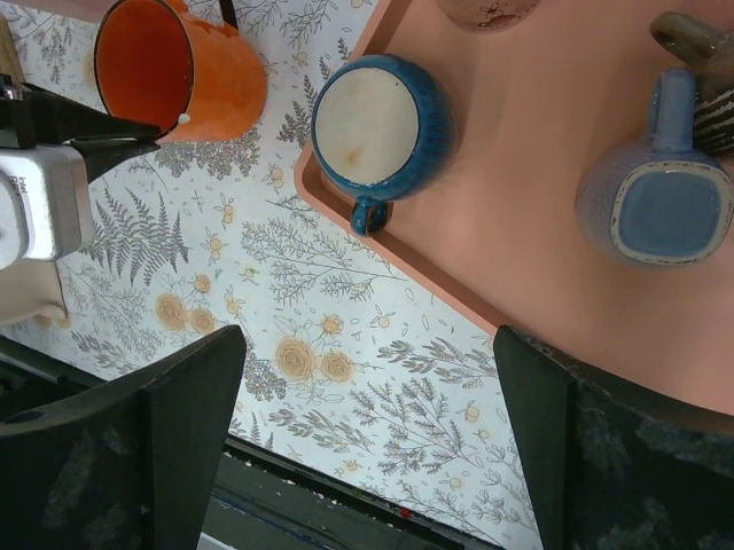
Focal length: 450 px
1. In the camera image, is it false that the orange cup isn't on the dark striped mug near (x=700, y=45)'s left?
yes
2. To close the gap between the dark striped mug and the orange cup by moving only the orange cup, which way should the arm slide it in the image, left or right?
right
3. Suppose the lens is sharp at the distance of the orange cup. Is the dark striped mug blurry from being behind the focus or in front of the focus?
in front of the focus
